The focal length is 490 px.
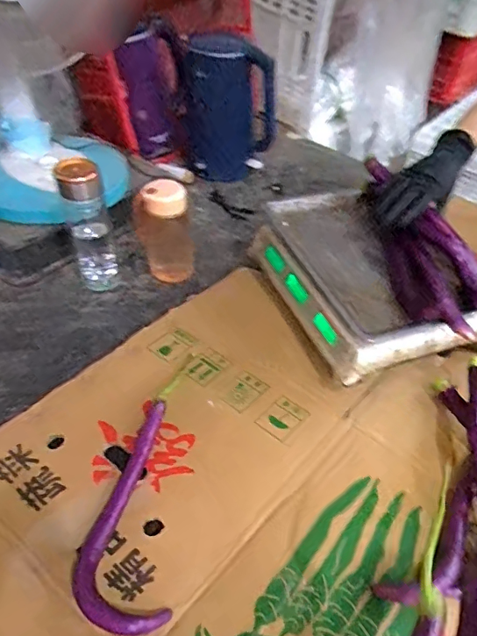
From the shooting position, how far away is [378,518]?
54.2cm

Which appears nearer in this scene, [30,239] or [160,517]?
[160,517]

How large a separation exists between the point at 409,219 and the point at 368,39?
669 mm

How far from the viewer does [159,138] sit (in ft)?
3.700

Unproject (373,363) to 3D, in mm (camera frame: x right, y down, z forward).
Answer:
(178, 62, 638)

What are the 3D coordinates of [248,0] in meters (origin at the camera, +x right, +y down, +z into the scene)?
(0.028, -0.662, 1.176)

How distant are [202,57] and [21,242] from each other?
47.8 centimetres

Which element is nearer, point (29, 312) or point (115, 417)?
point (115, 417)

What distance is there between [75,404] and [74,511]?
0.511 ft

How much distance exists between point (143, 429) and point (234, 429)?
117mm

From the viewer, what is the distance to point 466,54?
5.996 ft

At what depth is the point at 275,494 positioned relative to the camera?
57.4 cm

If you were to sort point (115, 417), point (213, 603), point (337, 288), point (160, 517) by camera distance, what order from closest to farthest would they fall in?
point (213, 603), point (160, 517), point (115, 417), point (337, 288)

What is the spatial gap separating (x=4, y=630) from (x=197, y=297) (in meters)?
0.541

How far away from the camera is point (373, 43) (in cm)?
123.2

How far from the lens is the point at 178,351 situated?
2.418 feet

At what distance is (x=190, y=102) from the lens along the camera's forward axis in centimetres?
108.0

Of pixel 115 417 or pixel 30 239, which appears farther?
pixel 30 239

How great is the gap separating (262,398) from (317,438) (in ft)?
0.311

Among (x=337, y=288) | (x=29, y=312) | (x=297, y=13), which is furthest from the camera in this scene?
(x=297, y=13)

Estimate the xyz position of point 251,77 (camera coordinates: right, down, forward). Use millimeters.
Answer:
(29, -445, 1024)

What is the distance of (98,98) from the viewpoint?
112.3 centimetres

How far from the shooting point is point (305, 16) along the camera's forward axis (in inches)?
45.37
